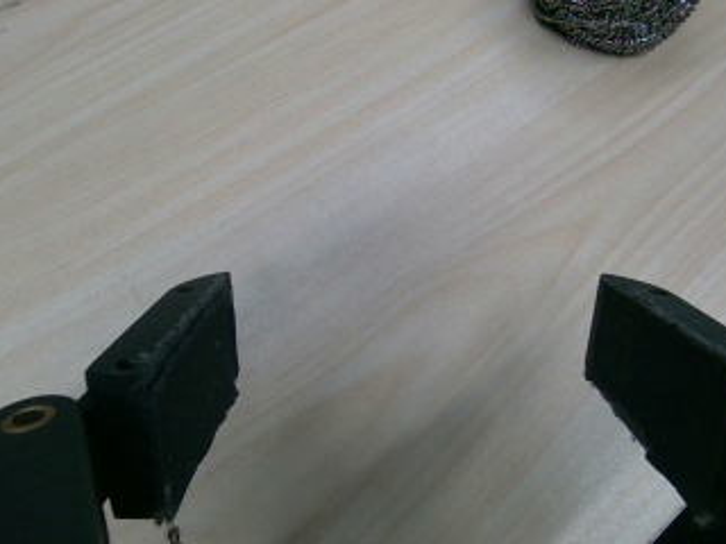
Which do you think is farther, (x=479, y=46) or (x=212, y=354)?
(x=479, y=46)

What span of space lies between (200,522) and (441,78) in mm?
154

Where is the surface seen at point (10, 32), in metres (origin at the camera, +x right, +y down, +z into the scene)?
(-0.129, -0.088, 0.181)

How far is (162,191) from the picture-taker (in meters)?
0.155

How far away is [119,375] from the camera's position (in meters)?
0.064

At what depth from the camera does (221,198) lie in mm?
154

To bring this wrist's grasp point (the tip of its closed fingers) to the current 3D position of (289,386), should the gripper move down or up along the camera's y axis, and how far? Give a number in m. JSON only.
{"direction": "down", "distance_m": 0.023}

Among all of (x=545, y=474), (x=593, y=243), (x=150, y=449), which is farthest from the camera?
(x=593, y=243)

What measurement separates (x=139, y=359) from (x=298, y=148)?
0.353 feet

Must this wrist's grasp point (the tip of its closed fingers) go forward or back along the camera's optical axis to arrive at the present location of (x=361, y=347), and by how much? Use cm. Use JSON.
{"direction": "forward", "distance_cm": 2.3}

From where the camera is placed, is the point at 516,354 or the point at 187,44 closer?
the point at 516,354

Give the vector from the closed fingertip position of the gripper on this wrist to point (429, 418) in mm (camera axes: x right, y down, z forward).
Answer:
(6, 31, 15)

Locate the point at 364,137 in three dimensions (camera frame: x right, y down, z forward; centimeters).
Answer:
(0.0, -4.5, 16.2)

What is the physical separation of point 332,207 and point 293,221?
0.013 meters

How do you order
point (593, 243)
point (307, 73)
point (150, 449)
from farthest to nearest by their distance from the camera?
point (307, 73), point (593, 243), point (150, 449)

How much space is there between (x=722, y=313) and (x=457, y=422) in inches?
3.29

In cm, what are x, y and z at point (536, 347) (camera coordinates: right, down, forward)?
(4.8, 2.1, 13.5)

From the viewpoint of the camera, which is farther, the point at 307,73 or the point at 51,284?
the point at 307,73

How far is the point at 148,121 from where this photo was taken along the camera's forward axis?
165 millimetres

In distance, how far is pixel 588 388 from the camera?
5.18 inches

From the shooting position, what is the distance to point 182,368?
0.073 meters

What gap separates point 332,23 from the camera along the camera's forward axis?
181mm

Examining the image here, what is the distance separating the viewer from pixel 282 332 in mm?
138

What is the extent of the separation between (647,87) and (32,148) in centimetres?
20.9

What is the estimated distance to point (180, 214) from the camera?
0.498 ft

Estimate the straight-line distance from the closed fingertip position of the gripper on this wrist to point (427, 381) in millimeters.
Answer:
30

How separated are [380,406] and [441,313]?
0.102 feet
